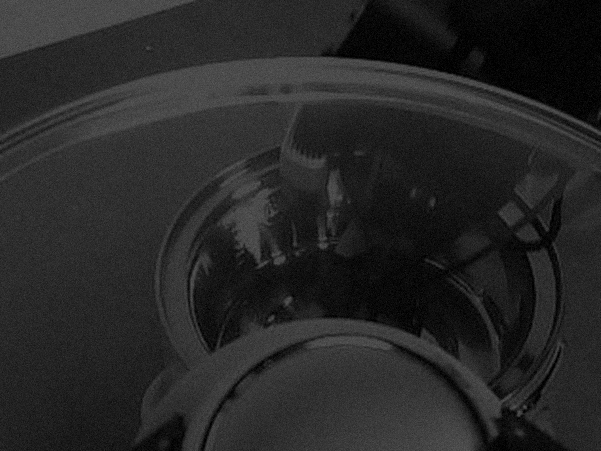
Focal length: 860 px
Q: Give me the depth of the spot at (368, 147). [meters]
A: 0.241 m
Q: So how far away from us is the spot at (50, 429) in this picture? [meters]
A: 0.577 m
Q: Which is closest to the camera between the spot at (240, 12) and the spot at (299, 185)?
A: The spot at (299, 185)
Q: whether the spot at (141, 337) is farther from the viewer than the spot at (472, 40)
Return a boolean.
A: True
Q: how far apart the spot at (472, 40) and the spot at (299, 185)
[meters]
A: 0.153 m
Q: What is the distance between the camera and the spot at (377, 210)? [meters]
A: 0.271 m
